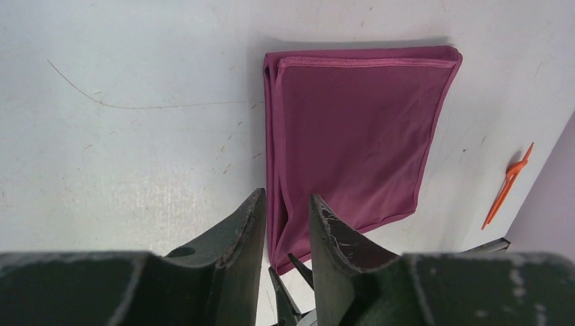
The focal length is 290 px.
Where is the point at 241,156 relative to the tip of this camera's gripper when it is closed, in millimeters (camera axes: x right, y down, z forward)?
(-42, -25, 119)

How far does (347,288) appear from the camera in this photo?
50 mm

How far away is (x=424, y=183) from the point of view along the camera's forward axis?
0.444 m

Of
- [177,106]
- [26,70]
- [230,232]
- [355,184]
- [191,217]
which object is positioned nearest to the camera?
[230,232]

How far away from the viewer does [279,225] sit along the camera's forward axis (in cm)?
30.7

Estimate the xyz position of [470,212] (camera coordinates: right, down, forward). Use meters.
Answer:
(0.360, 0.096, 0.574)

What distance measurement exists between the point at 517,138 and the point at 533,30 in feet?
0.655

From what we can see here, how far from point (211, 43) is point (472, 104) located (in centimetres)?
37.9

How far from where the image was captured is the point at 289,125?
265 mm

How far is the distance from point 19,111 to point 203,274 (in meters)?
0.210

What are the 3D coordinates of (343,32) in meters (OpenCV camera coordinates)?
(0.050, -0.120, 0.266)

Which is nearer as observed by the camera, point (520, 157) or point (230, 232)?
point (230, 232)

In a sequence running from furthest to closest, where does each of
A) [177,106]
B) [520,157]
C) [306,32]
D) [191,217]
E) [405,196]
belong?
[520,157] > [405,196] > [191,217] > [306,32] > [177,106]

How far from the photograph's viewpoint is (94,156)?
20.9 centimetres

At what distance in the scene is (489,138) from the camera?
0.486 m

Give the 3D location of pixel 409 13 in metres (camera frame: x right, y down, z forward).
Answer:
(0.123, -0.153, 0.293)

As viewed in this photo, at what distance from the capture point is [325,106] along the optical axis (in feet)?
0.925

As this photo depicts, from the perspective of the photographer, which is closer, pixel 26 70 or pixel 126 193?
pixel 26 70

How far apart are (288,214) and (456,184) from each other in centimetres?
35.6

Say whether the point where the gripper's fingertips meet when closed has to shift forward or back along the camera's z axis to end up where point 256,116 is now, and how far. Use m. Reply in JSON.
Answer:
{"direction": "forward", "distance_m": 0.110}

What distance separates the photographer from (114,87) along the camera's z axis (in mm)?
198

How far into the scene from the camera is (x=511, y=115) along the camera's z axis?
0.488 meters

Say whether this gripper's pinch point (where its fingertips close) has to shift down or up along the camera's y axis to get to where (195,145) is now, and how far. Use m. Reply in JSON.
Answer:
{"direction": "up", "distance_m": 0.034}

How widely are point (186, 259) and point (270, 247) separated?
26.4 cm

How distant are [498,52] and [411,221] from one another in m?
0.272

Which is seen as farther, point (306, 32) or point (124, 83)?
point (306, 32)

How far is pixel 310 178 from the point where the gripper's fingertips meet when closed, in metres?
0.165
